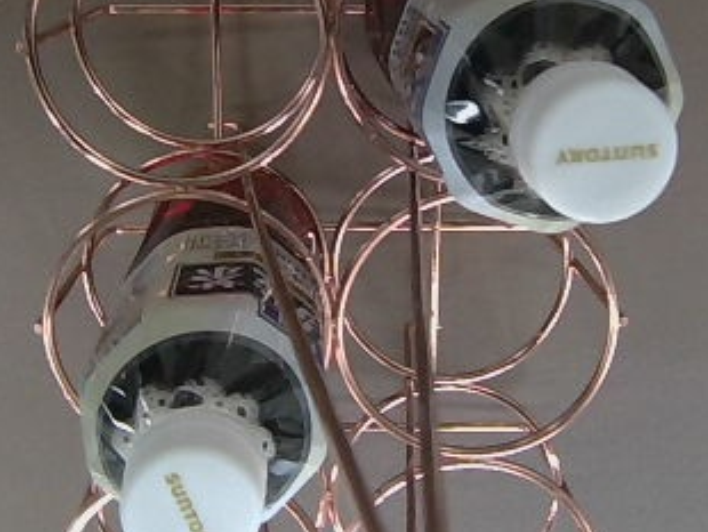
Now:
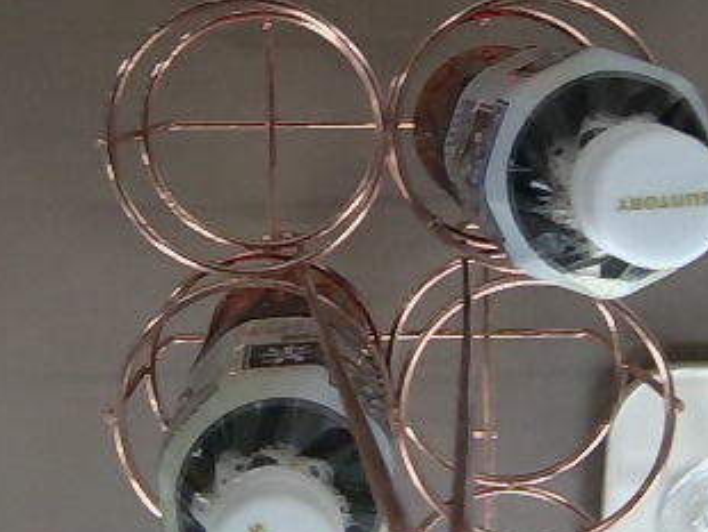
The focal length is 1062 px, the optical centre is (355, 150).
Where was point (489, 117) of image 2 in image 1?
moved
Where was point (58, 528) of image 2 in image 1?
hidden
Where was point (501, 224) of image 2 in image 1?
moved
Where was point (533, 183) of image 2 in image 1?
moved
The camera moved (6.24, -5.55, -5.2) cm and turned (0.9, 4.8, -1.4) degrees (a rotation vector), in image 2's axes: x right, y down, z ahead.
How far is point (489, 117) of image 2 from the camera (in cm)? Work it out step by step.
Match in image 1: it moved, so can't triangulate
Depth ≈ 28.7 cm
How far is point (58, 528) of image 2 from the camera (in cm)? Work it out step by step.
Match in image 1: hidden, so can't triangulate
Depth ≈ 51.1 cm
